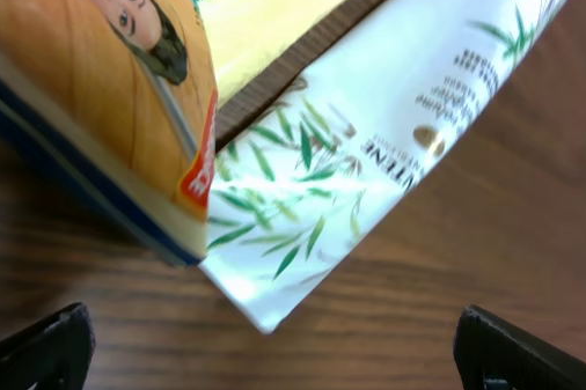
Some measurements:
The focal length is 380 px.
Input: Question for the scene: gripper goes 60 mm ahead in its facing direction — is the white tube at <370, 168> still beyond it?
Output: no
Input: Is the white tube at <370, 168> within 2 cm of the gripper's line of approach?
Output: no
